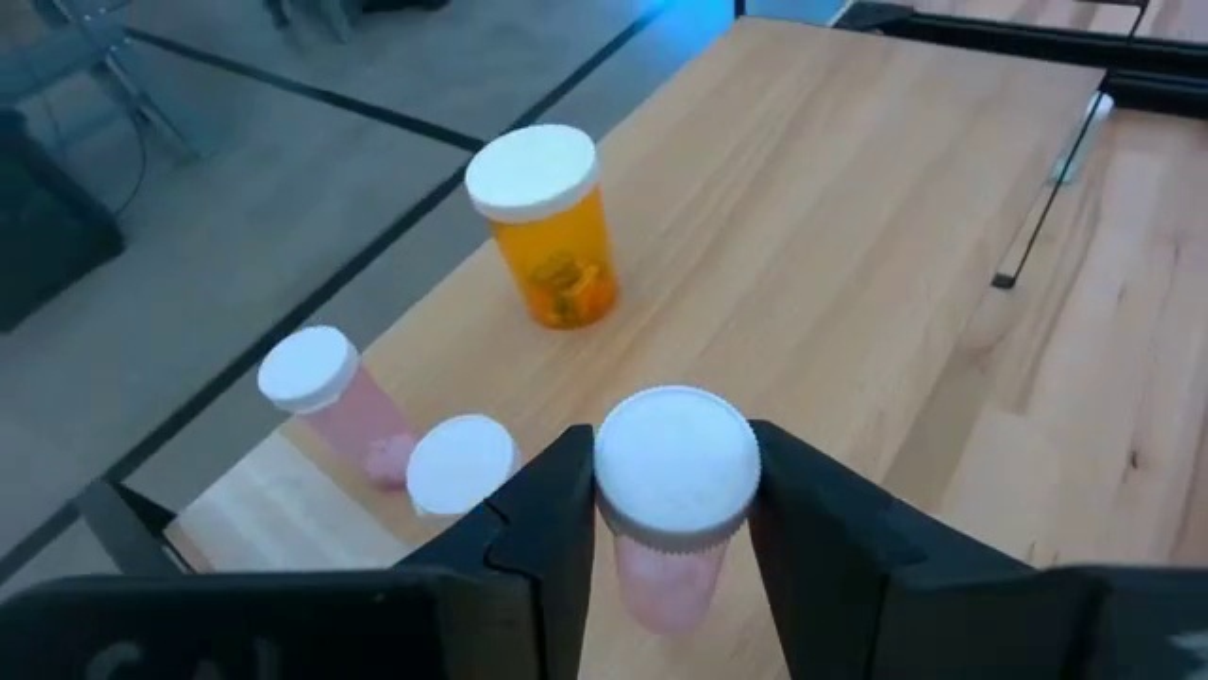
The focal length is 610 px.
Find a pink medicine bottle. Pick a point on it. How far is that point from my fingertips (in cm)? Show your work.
Where the fingertips would meet: at (667, 452), depth ≈ 11.0 cm
Pink medicine bottle: at (676, 446), depth ≈ 9.5 cm
Ahead = object depth - fingertip depth = 9.5 - 11.0 = -1.5 cm
Right of the fingertips ≈ 0.0 cm
Down from the fingertips ≈ -0.3 cm
Total distance = √(ahead² + right² + down²) = √((-1.5)² + 0.0² + (-0.3)²) = 1.5 cm
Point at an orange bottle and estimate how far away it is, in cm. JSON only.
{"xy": [535, 170], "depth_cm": 20.6}
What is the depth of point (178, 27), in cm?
323.7
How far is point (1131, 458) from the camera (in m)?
0.319
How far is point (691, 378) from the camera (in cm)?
22.2
